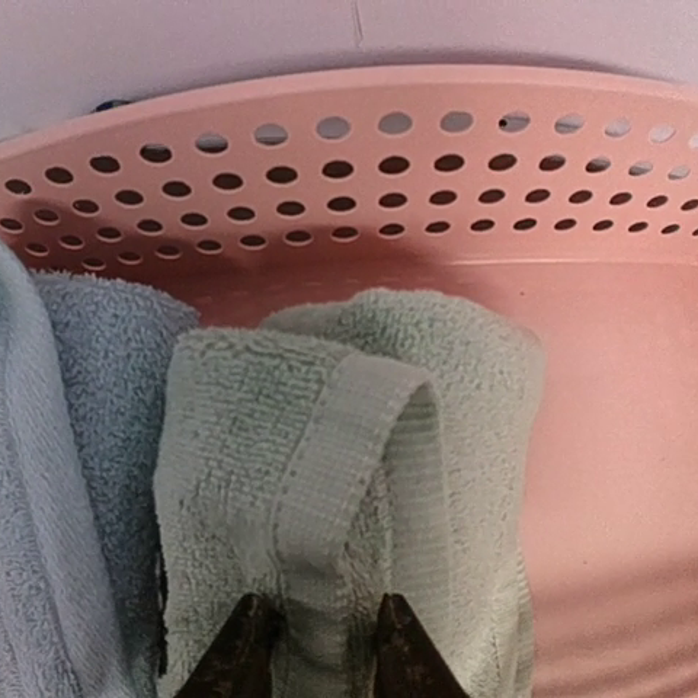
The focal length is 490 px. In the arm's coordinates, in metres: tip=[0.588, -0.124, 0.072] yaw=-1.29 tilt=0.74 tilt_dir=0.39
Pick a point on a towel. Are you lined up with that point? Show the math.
Towel: pixel (341, 457)
Spot straight below the gripper: (321, 617)
Error right in the image ≈ 0.005 m
Error up in the image ≈ 0.031 m
Image right, in the arm's axes = (cos(yaw), sin(yaw)) = (cos(-1.29), sin(-1.29)) = (0.277, -0.961)
Image up, in the arm's axes = (-sin(yaw), cos(yaw)) = (0.961, 0.277)
Move = error right × image right + error up × image up = 0.005 × (0.277, -0.961) + 0.031 × (0.961, 0.277) = (0.031, 0.004) m
Goal = tip + move = (0.588, -0.124) + (0.031, 0.004) = (0.619, -0.120) m
Distance to move = √(0.031² + 0.004²) = 0.031 m
Lined up (within 0.02 m)? 0.031 ≥ 0.02, so no
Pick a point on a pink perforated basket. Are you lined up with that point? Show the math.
Pink perforated basket: pixel (592, 204)
Spot straight below the gripper: (321, 617)
Error right in the image ≈ 0.082 m
Error up in the image ≈ 0.108 m
Image right, in the arm's axes = (cos(yaw), sin(yaw)) = (cos(-1.29), sin(-1.29)) = (0.277, -0.961)
Image up, in the arm's axes = (-sin(yaw), cos(yaw)) = (0.961, 0.277)
Move = error right × image right + error up × image up = 0.082 × (0.277, -0.961) + 0.108 × (0.961, 0.277) = (0.127, -0.049) m
Goal = tip + move = (0.588, -0.124) + (0.127, -0.049) = (0.715, -0.173) m
Distance to move = √(0.127² + (-0.049)²) = 0.136 m
Lined up (within 0.02 m)? 0.136 ≥ 0.02, so no
